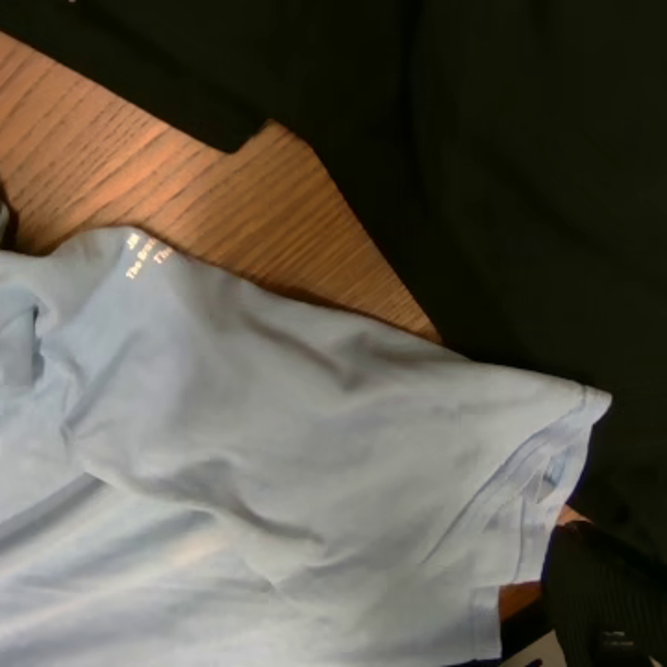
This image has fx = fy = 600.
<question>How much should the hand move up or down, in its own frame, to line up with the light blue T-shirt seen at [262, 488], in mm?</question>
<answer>down: 158 millimetres</answer>
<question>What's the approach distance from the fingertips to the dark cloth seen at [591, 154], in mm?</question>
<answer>242 millimetres</answer>
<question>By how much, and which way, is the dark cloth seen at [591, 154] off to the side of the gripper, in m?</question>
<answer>right: 0.165 metres</answer>
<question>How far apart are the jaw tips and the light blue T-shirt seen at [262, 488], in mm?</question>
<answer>262 millimetres</answer>
